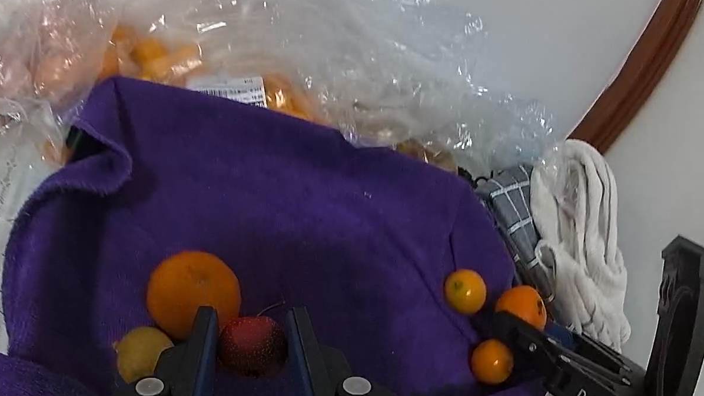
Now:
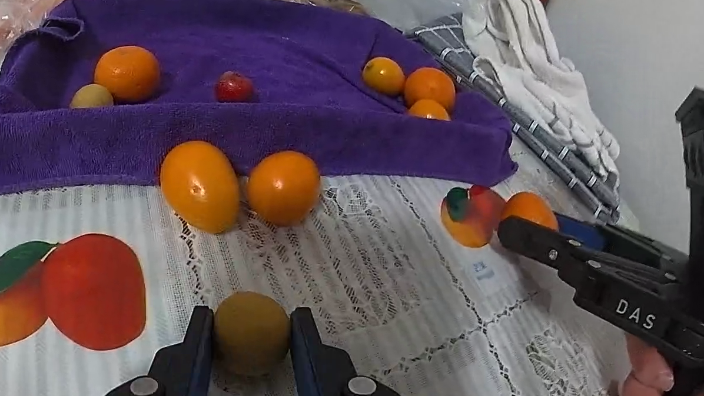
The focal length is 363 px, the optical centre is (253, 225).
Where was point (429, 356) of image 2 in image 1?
out of view
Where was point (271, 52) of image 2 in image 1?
[354, 226]
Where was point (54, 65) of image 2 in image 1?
[81, 229]
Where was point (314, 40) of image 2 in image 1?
[396, 202]
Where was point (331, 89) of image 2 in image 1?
[410, 304]
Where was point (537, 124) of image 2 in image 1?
[572, 326]
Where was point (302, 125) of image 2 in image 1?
out of view
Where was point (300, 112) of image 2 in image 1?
out of view
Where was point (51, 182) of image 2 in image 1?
out of view
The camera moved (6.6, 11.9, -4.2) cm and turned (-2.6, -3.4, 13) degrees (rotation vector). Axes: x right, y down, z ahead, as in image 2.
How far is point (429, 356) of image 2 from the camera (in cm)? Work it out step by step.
In image 1: out of view, so can't triangulate
Depth by eye ≈ 13.4 cm
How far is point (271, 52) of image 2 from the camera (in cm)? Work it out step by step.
In image 1: (354, 226)
Lens distortion: too large to triangulate
Depth by eye ≈ 28.2 cm
